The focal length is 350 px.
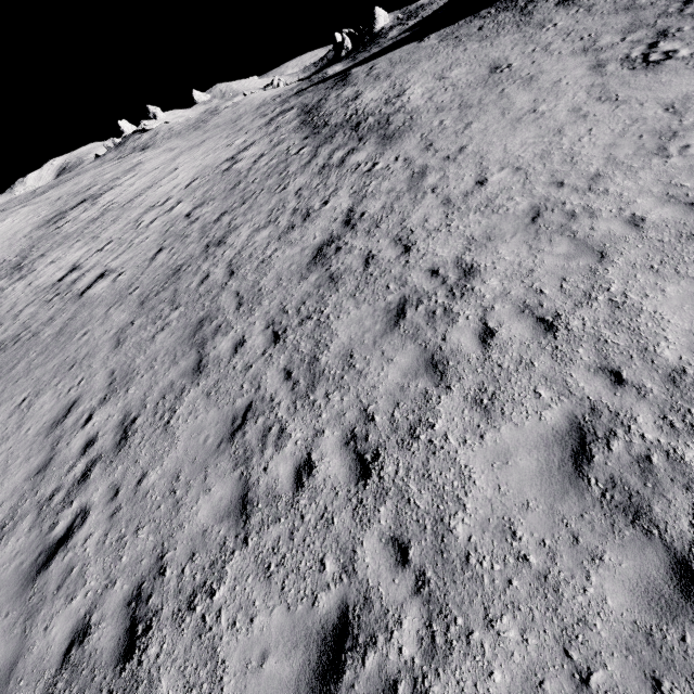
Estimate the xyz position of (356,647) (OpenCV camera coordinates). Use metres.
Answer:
(0.11, 3.61, 4.16)

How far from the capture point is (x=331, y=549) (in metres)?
4.97

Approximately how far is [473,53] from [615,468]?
21677mm

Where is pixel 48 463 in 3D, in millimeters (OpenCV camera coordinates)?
(-7096, 2769, 8242)

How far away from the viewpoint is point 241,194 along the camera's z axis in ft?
51.7

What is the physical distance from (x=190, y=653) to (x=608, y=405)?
677cm

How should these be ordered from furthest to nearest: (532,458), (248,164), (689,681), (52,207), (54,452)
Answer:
(52,207) → (248,164) → (54,452) → (532,458) → (689,681)

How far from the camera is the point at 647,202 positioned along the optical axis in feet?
24.2

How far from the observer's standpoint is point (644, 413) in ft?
15.9

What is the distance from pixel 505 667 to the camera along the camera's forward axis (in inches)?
144

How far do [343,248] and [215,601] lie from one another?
851 cm

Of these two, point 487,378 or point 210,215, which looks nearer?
point 487,378

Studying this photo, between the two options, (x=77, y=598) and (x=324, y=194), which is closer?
(x=77, y=598)

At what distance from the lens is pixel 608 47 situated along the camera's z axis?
13.1 m

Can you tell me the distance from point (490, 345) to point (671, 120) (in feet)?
28.1

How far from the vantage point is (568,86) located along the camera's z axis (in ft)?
39.8

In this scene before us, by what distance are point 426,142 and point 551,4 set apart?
14.4m

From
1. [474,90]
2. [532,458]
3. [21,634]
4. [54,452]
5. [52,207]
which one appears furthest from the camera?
[52,207]

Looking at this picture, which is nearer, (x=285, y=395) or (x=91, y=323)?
(x=285, y=395)

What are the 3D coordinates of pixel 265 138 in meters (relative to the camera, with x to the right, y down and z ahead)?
(-4.97, -12.66, 21.05)

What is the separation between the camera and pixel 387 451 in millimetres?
5672

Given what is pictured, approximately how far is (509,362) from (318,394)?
3.57 m

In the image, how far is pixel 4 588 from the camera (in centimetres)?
633
